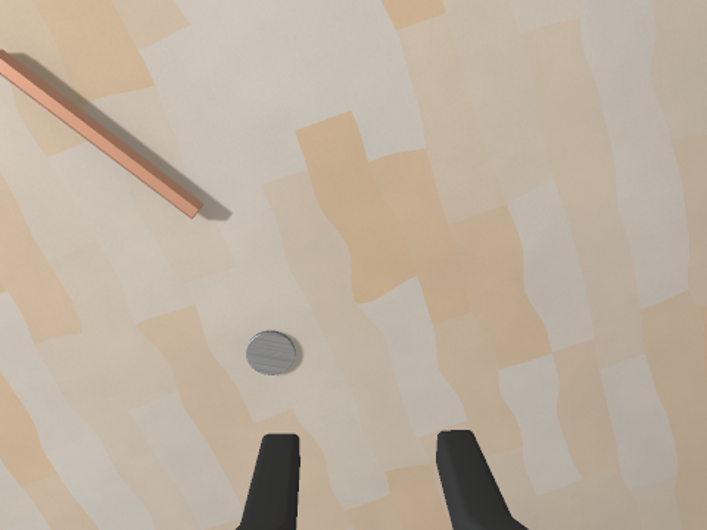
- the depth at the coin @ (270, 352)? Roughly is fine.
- approximately 26 centimetres
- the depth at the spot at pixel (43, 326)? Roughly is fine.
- approximately 25 centimetres
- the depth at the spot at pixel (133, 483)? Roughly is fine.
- approximately 28 centimetres
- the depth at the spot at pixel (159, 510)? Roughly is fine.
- approximately 29 centimetres
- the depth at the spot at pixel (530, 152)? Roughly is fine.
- approximately 23 centimetres
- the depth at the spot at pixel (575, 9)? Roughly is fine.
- approximately 22 centimetres
